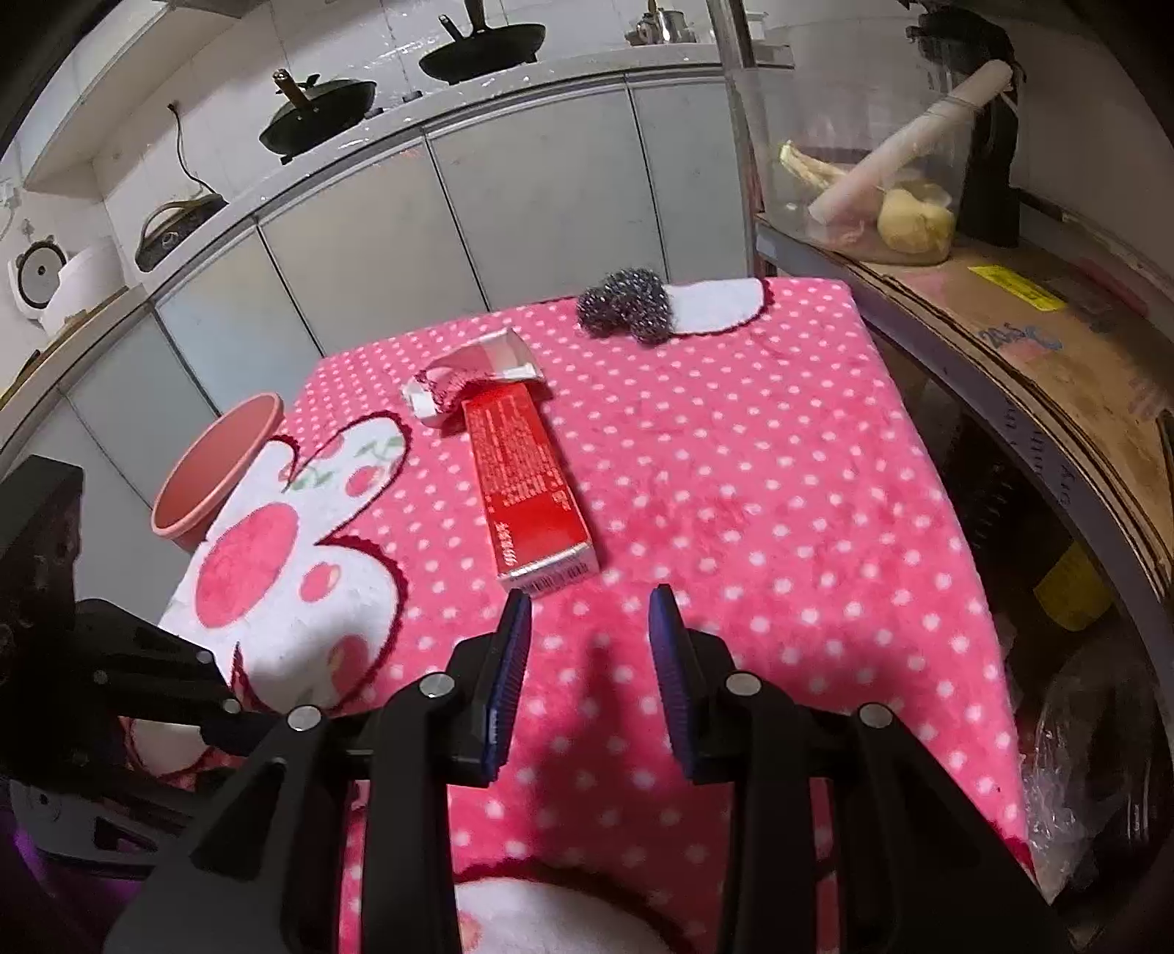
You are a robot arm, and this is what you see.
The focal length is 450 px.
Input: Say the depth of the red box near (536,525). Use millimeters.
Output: 190 mm
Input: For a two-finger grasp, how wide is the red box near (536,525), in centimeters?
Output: 4.0 cm
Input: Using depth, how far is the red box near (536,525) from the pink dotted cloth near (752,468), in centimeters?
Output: 10.9 cm
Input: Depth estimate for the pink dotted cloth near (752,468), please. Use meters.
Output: 0.214 m
